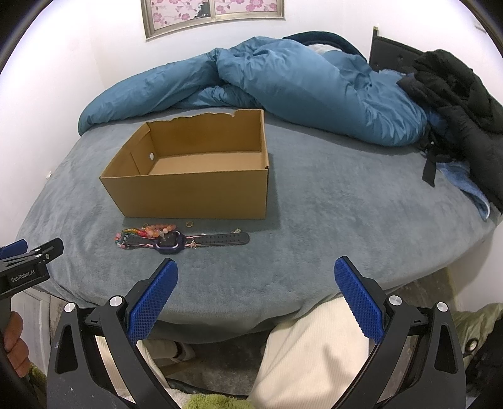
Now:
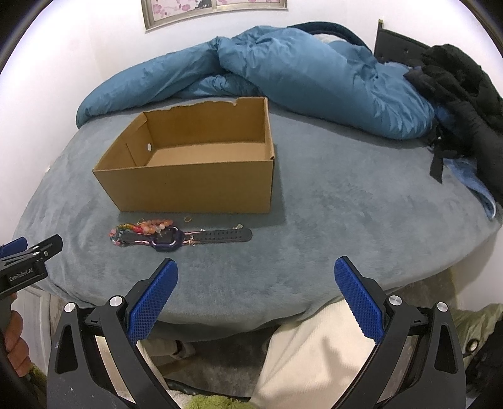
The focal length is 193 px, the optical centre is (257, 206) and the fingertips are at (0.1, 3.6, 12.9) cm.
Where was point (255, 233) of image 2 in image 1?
[252, 236]
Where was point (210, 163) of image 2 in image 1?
[210, 172]
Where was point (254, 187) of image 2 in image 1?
[251, 194]
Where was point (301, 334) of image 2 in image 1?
[296, 332]
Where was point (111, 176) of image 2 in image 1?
[116, 183]
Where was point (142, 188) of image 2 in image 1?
[147, 195]
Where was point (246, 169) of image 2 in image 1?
[243, 178]
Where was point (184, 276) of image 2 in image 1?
[185, 275]
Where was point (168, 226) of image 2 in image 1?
[171, 230]
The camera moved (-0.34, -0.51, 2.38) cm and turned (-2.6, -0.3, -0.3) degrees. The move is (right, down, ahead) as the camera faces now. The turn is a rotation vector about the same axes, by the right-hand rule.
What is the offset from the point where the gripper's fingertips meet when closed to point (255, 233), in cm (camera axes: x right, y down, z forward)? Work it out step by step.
Same point in image 1: (252, 236)
Lens distortion: small
With the camera's turn undone = (252, 236) rotated by (2.6, 0.3, 0.3) degrees = (253, 227)
Parallax in y = 227 − 233 = -6 px, too small to triangulate
Estimated depth ≈ 28.8 cm
Right of the camera = (x − centre x) × depth / focal length = (255 − 257) × 28.8 / 193 = -0.3 cm
Down from the camera = (y − centre y) × depth / focal length = (233 − 206) × 28.8 / 193 = 4.0 cm
Offset = (right, down, depth) − fingertips = (-0.3, 4.0, 28.8) − (0.1, 3.6, 12.9) = (-0.4, 0.4, 15.9) cm
Between the fingers? no
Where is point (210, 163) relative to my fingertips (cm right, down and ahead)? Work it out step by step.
Same point in image 1: (210, 172)
Lens distortion: small
With the camera's turn undone = (210, 172) rotated by (2.6, 0.3, 0.3) degrees = (211, 163)
Parallax in x = 211 − 210 = 1 px, too small to triangulate
Estimated depth ≈ 22.3 cm
Right of the camera ≈ -5.6 cm
Down from the camera ≈ -5.2 cm
Offset = (right, down, depth) − fingertips = (-5.6, -5.2, 22.3) − (0.1, 3.6, 12.9) = (-5.7, -8.8, 9.4) cm
Between the fingers? no
